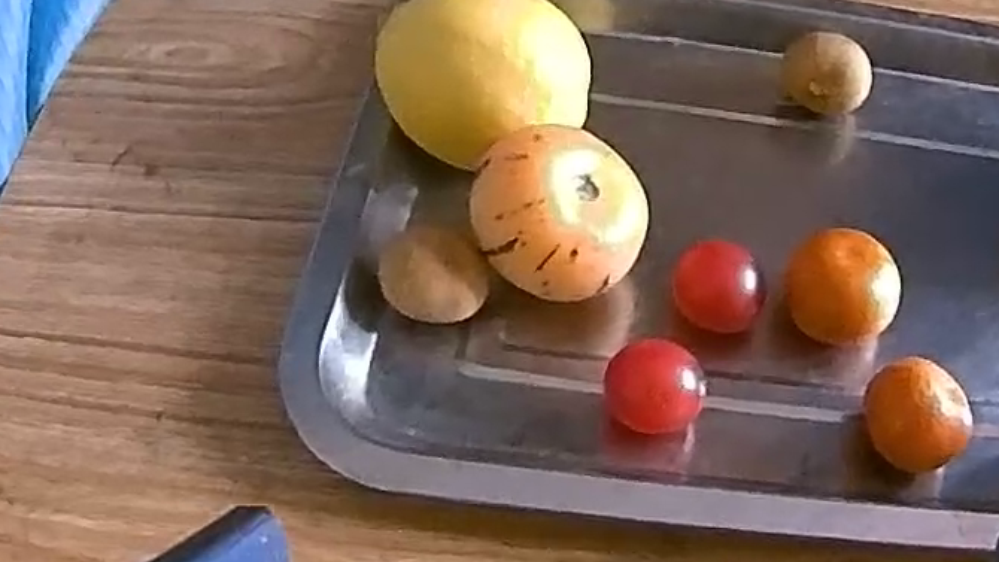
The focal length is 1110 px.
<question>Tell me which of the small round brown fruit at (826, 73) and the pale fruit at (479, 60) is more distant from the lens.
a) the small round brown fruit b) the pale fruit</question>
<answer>a) the small round brown fruit</answer>
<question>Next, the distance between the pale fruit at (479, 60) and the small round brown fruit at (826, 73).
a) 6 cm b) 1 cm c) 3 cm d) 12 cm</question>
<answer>d) 12 cm</answer>
